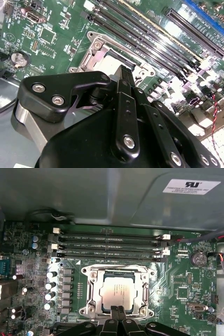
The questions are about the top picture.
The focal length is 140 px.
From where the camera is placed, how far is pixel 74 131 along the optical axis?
64mm

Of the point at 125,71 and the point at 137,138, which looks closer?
the point at 137,138

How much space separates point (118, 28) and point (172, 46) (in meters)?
0.070

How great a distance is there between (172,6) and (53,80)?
143 mm

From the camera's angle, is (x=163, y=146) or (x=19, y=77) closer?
(x=163, y=146)

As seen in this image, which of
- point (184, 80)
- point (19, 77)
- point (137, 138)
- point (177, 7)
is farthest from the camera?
point (19, 77)

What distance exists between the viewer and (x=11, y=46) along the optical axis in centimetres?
17.8

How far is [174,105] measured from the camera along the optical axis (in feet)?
0.712

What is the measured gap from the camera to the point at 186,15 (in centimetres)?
15.0

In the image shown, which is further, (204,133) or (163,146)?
(204,133)

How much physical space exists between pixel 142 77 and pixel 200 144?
0.359 ft

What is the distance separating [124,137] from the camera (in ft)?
0.214

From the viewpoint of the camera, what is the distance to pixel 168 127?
0.103 meters

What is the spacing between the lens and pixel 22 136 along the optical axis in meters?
0.157

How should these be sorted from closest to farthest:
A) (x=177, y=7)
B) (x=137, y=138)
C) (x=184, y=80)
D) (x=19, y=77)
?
(x=137, y=138) → (x=177, y=7) → (x=184, y=80) → (x=19, y=77)

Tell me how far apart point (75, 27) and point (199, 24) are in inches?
5.58

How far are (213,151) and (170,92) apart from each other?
96mm

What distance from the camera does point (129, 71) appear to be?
0.502ft

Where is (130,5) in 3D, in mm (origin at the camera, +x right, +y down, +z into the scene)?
(20, -83, 147)

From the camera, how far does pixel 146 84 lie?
19.8 cm

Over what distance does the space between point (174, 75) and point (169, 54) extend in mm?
33

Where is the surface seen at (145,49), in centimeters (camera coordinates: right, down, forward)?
(4.1, -4.2, 17.0)

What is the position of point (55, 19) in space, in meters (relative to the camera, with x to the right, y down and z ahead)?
(-0.065, -0.073, 0.159)
